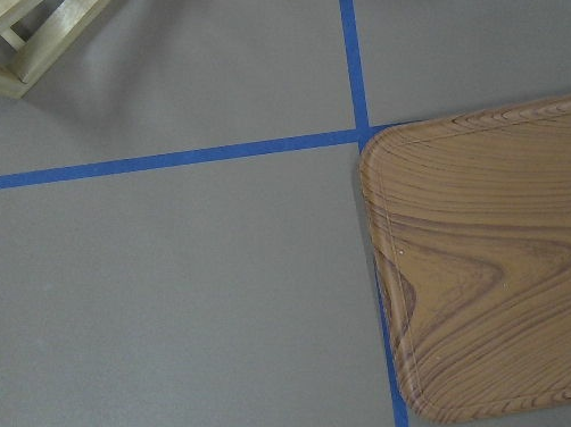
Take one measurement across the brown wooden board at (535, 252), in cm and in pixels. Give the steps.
Actual size: about 21.2 cm
Opposite edges: (509, 108), (562, 402)
Size in the image = sqrt((562 - 509)^2 + (402 - 108)^2) = 299 px
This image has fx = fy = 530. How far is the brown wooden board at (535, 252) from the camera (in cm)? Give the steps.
Depth = focal length * actual size / size in the image = 530 * 21.2 / 299 = 37.6 cm
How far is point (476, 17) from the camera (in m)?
0.39
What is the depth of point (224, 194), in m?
0.40
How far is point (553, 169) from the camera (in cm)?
37.6
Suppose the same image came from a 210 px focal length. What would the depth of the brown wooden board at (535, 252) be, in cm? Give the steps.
Depth = focal length * actual size / size in the image = 210 * 21.2 / 299 = 14.9 cm
